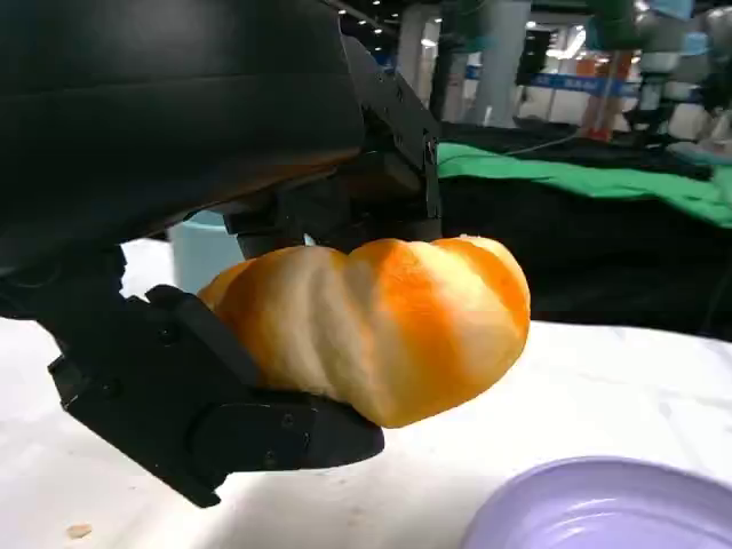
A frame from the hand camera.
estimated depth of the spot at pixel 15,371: 10.8 inches
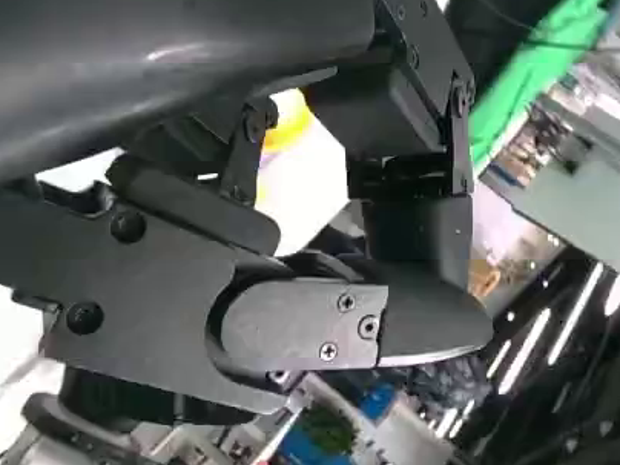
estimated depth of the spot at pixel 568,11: 31.3 inches
